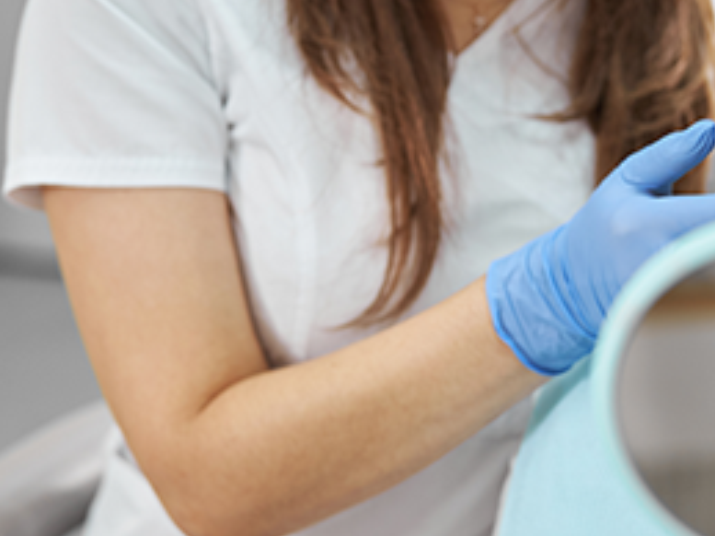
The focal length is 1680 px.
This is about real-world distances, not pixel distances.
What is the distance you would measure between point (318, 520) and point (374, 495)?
0.05 metres

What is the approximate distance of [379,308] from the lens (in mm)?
1252

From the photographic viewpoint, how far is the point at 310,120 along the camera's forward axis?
1258mm

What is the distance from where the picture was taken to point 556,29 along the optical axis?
1.33m

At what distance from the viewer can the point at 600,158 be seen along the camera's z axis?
1313mm

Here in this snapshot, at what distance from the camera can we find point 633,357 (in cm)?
62

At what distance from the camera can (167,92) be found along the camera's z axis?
124cm

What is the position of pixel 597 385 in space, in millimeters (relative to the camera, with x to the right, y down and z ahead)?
(89, 44, 620)

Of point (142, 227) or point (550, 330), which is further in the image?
point (142, 227)

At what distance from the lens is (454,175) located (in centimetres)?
128

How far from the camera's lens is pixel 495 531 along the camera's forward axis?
1249 mm

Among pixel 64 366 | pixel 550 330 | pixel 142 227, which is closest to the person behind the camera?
pixel 550 330

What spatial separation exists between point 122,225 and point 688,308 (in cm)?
66

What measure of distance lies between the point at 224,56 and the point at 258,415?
0.96 feet

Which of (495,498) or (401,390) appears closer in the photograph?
(401,390)

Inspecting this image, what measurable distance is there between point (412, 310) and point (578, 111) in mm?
204

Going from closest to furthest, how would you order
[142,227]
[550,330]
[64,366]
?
1. [550,330]
2. [142,227]
3. [64,366]

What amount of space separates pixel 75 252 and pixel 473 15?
0.36m

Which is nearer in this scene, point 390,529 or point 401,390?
point 401,390

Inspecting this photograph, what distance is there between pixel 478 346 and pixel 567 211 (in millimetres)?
266

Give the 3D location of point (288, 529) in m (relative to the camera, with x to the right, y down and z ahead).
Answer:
(-0.05, 0.18, 1.18)

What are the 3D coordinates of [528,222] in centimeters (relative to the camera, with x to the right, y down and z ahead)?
(13, -4, 130)

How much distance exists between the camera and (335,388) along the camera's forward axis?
1117 mm
